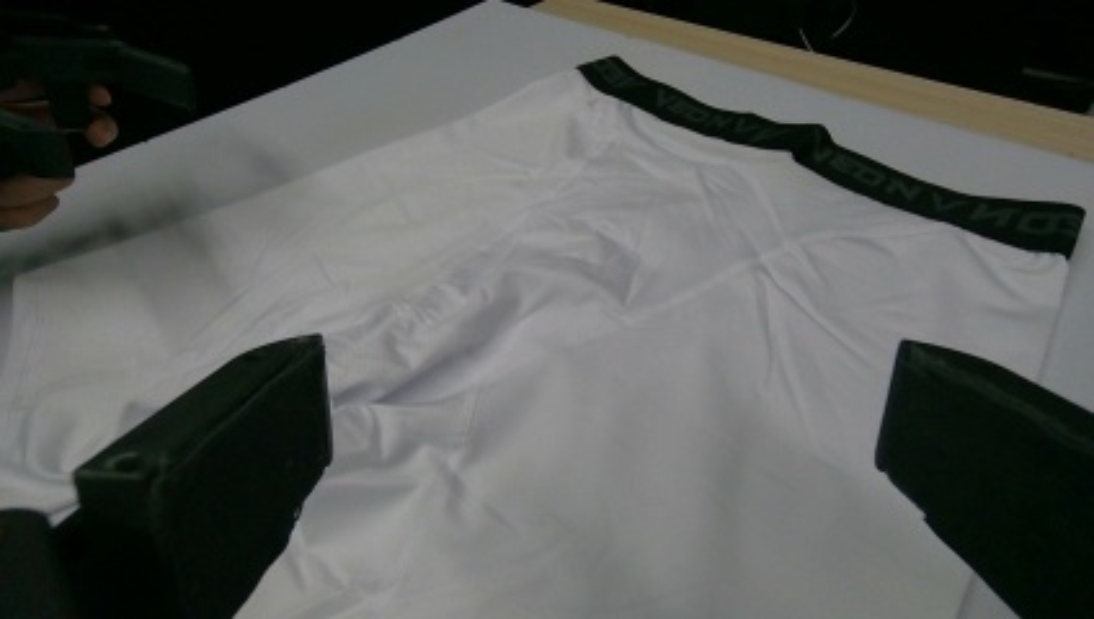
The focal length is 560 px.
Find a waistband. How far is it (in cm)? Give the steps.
Position in the image: (852, 156)
Opposite edges: (586, 78), (1077, 237)
Span in the image = sqrt((1077 - 586)^2 + (237 - 78)^2) = 516 px
True span ≈ 31.3 cm
Distance from the camera = focal length * true span / span in the image = 560 * 31.3 / 516 = 34.0 cm
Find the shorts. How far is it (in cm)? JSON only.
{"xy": [620, 336], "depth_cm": 25.6}
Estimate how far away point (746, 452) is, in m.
0.209
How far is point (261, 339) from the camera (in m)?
0.284
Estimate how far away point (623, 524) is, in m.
0.196
